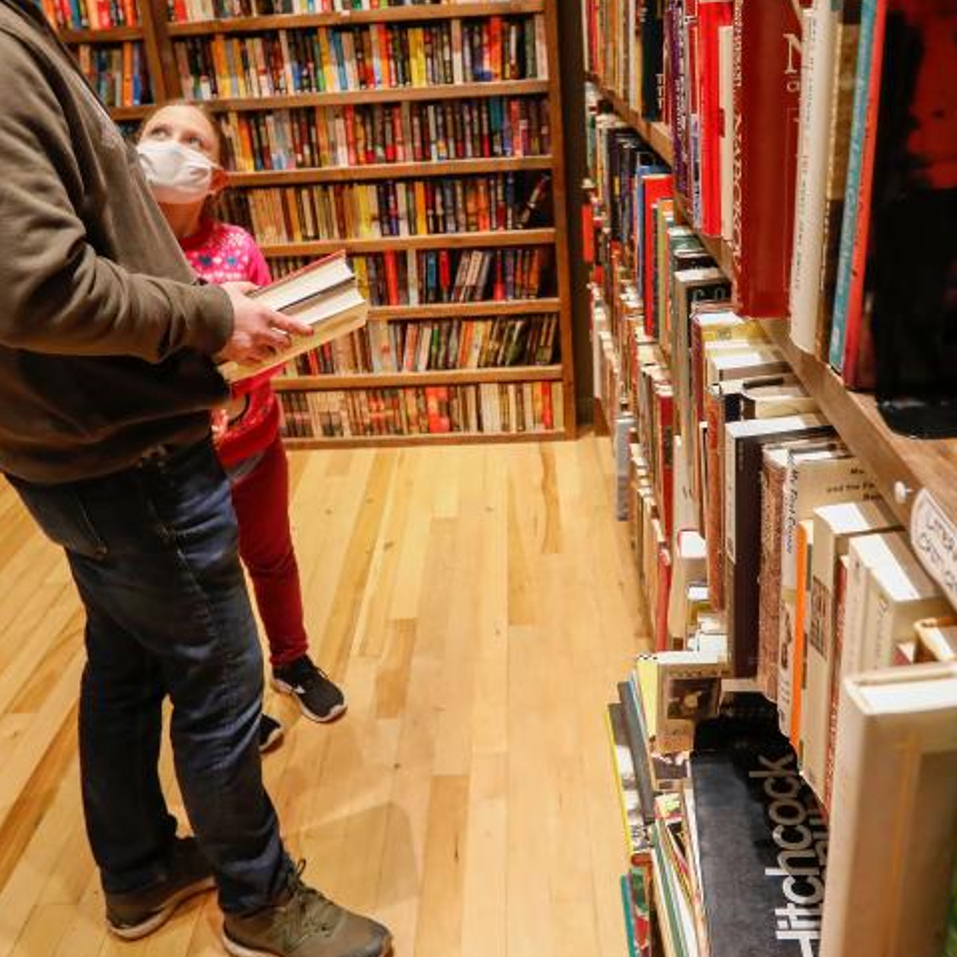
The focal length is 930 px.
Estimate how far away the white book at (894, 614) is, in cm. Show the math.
Opposite edges: (888, 533), (887, 669)
True size ≈ 8.6 cm
Size in pixels = √((888 - 887)² + (669 - 533)²) = 136 px
Depth = focal length · true size / size in pixels = 930 · 8.6 / 136 = 58.8 cm
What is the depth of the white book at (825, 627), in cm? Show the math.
Opposite edges: (877, 497), (802, 776)
True size ≈ 21.5 cm
Size in pixels = √((877 - 802)² + (776 - 497)²) = 289 px
Depth = focal length · true size / size in pixels = 930 · 21.5 / 289 = 69.2 cm
